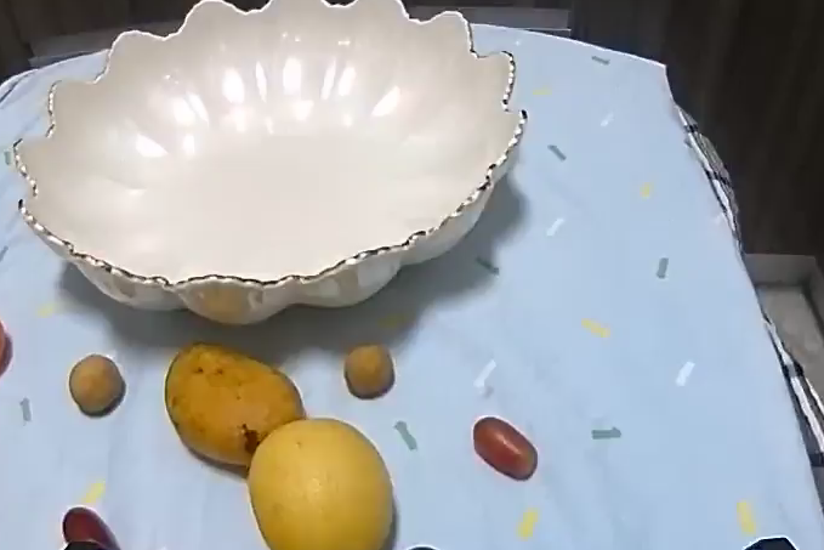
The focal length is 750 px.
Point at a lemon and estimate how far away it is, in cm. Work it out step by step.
Position in the image: (318, 481)
Edges: (260, 530), (386, 467)
Apparent size = √((386 - 260)² + (530 - 467)²) = 141 px
Physical size ≈ 5.2 cm
Distance from the camera = focal length × physical size / apparent size = 750 × 5.2 / 141 = 27.7 cm
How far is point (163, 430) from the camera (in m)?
0.33
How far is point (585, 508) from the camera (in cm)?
29.9
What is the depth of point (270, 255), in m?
0.39
